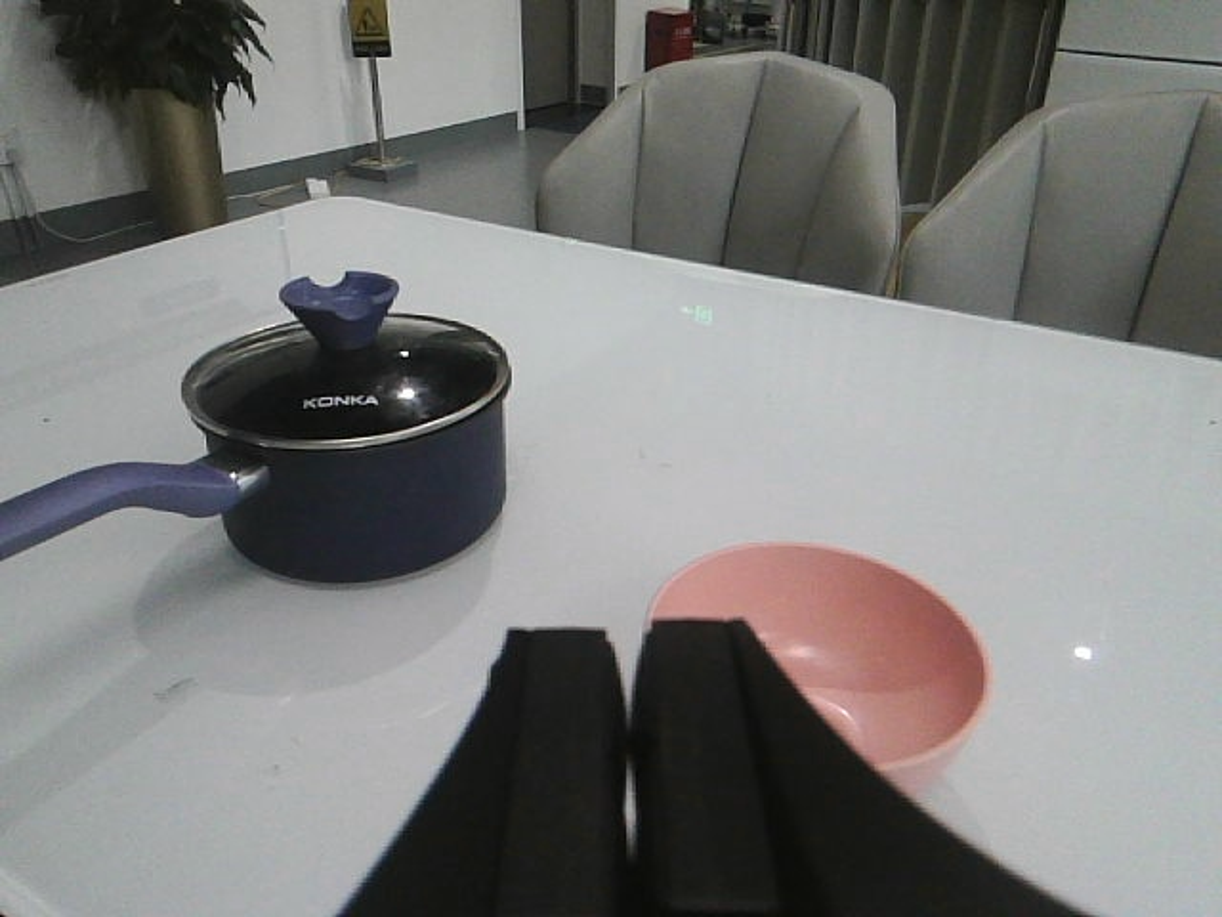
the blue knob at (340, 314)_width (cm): 5
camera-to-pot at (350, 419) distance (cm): 47
